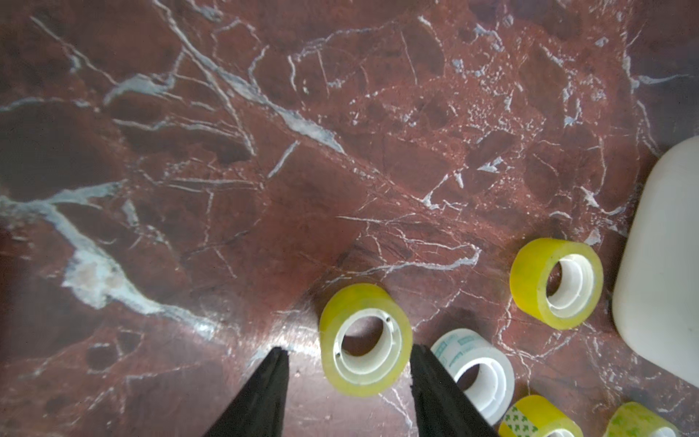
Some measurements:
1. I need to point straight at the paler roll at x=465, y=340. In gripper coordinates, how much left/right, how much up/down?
67mm right, then 35mm down.
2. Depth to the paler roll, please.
141mm.
